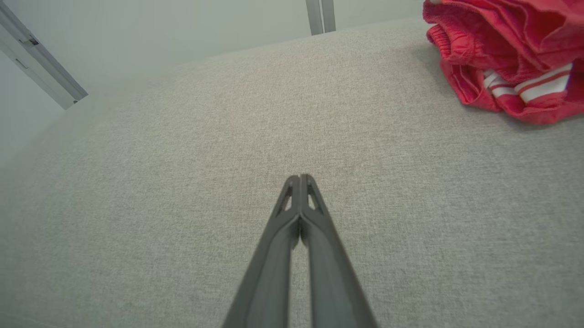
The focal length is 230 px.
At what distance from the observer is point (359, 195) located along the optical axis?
17.0cm

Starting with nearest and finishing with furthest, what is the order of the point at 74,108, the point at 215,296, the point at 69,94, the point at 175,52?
the point at 215,296, the point at 74,108, the point at 175,52, the point at 69,94

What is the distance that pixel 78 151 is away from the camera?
0.314 metres

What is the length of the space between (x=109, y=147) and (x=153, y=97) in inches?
4.39

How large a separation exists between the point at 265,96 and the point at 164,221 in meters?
0.174

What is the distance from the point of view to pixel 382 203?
0.162 m

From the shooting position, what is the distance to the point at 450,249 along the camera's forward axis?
0.453 feet

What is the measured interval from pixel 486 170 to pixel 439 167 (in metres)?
0.031

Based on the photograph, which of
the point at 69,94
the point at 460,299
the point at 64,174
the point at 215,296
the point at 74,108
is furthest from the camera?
the point at 69,94

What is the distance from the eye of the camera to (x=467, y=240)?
13.8 centimetres

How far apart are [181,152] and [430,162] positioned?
9.42 inches

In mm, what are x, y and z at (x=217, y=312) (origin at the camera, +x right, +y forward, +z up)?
(-51, 154, -103)

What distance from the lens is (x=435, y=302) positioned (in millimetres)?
127

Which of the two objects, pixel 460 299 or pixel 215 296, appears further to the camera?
pixel 215 296

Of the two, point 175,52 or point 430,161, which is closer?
point 430,161

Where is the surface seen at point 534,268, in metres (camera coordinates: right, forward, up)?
(0.140, 0.122, -0.061)

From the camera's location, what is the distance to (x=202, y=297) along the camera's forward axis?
0.526 feet

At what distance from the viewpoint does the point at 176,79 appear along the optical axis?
0.397 m

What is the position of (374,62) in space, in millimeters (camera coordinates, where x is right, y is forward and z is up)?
(100, 270, 122)

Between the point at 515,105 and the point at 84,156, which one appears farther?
the point at 84,156

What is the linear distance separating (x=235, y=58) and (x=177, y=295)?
371mm

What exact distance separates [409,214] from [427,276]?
1.52 inches

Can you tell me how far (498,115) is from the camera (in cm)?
18.3
